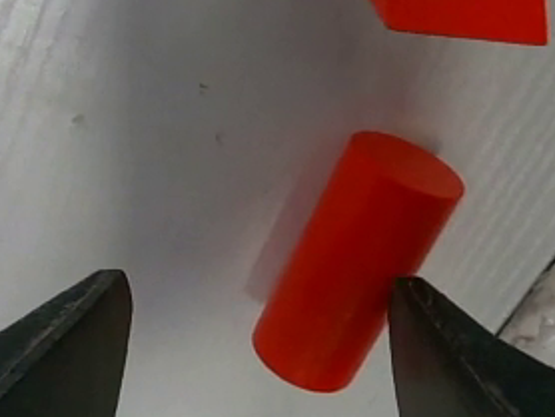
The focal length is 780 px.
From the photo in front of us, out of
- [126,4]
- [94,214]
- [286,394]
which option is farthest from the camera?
[286,394]

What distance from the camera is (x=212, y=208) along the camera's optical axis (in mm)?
163

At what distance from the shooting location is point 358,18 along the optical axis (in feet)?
0.48

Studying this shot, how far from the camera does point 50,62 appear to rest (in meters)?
0.15

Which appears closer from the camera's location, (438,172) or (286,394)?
(438,172)

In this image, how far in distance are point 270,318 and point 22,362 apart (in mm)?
71

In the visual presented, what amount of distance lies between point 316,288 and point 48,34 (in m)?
0.07

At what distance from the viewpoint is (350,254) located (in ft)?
0.48

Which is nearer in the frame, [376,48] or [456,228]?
[376,48]

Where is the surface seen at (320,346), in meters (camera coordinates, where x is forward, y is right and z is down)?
(0.155, 0.009, 0.027)

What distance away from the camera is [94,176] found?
158 mm

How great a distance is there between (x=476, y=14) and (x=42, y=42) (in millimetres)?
78

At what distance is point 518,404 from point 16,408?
0.187ft

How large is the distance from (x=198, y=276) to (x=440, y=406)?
3.10 inches

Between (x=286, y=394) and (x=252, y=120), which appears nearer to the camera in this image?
(x=252, y=120)

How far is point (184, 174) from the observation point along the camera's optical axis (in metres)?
0.16

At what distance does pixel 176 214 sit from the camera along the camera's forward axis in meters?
0.16

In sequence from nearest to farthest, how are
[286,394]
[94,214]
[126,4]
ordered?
1. [126,4]
2. [94,214]
3. [286,394]

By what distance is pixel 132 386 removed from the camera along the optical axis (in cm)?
18.6

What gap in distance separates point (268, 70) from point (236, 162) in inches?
0.80

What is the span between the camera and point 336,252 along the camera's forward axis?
0.15 m

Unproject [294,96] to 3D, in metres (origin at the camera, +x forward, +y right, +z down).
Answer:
(0.152, 0.003, -0.022)

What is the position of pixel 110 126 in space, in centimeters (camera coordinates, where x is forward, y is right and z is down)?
(15.3, -3.2, -1.6)
